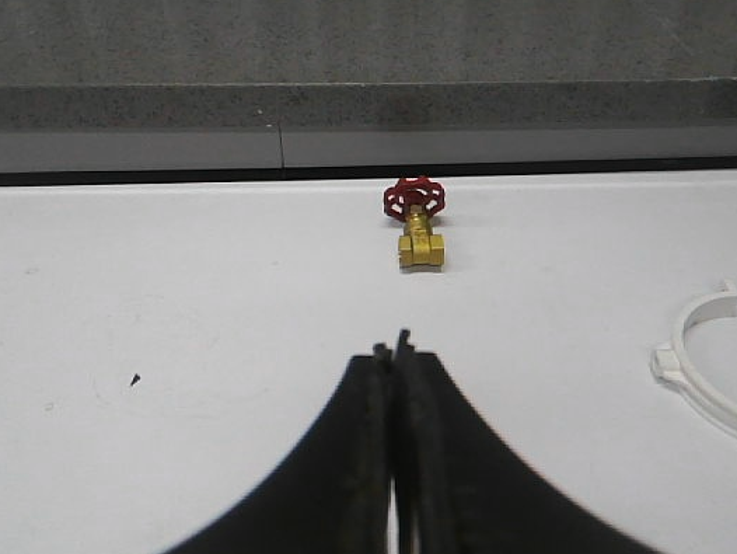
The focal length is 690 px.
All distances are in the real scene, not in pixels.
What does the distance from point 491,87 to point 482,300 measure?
184mm

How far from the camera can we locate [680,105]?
1.882 ft

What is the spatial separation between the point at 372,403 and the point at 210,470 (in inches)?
12.85

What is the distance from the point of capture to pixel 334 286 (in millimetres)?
522

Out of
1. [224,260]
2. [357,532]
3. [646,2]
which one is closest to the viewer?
[357,532]

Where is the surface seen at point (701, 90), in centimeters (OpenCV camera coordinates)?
(27.9, -15.6, 56.5)

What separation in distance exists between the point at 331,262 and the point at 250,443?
0.564ft

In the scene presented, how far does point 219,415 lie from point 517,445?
18.2cm

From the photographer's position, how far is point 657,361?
0.447 metres

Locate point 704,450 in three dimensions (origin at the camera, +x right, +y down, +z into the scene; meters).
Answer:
(0.198, 0.102, 0.408)

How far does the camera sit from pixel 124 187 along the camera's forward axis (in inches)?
24.59

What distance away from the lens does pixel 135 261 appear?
1.794 ft

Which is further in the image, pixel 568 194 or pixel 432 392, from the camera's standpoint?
pixel 568 194

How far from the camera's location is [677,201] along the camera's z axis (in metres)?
0.596

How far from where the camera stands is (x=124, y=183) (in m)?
0.631

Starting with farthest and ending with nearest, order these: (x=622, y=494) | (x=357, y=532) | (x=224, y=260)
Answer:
(x=224, y=260)
(x=622, y=494)
(x=357, y=532)

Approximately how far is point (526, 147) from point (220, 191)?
0.917 feet

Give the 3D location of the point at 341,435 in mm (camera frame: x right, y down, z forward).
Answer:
(-4, 21, 94)

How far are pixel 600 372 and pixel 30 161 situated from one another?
50.7cm

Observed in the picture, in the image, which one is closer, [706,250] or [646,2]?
[706,250]

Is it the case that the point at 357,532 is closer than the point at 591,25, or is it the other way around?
the point at 357,532

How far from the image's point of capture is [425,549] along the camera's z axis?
0.075m

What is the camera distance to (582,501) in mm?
384
